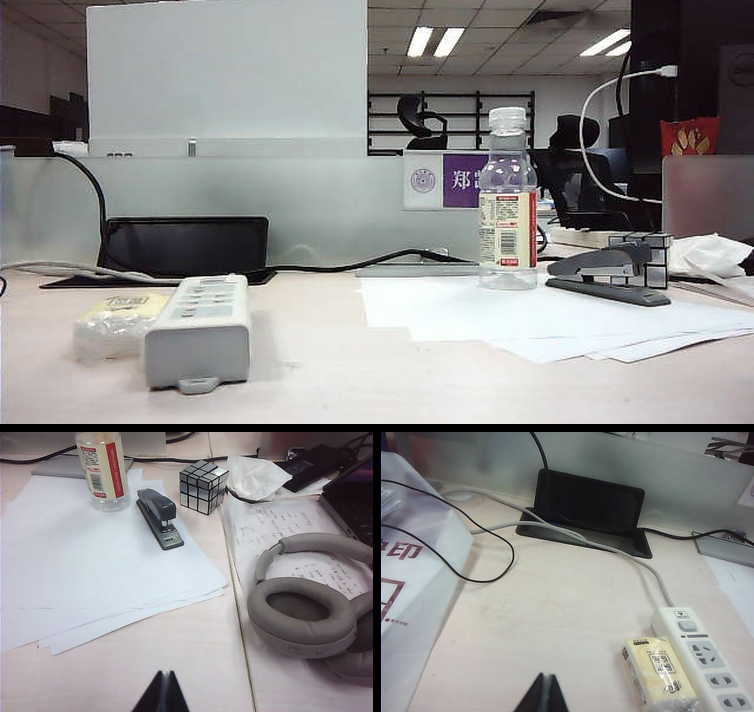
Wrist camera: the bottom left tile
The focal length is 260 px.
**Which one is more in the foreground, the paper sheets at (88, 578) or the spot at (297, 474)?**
the paper sheets at (88, 578)

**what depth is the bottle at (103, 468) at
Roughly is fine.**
385mm

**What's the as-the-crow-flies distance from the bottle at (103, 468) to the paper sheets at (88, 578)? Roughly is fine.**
166mm

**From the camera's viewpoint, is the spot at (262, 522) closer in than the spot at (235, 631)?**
no

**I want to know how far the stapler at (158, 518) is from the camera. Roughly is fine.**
375mm

